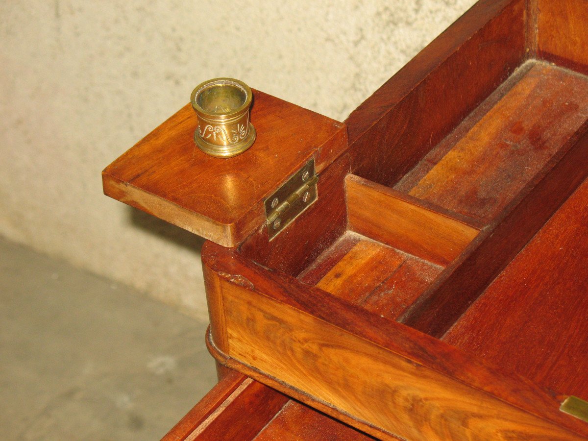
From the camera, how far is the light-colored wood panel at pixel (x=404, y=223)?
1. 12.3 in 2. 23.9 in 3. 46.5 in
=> 2
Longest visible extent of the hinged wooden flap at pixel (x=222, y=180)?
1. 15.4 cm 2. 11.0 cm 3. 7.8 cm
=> 2
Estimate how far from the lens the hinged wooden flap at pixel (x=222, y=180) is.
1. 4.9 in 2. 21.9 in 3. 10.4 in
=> 2
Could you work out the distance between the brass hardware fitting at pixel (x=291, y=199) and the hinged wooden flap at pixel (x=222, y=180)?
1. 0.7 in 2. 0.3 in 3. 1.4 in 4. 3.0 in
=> 3
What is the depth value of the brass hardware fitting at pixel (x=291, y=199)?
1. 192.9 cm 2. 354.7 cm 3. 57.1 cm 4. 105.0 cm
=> 3
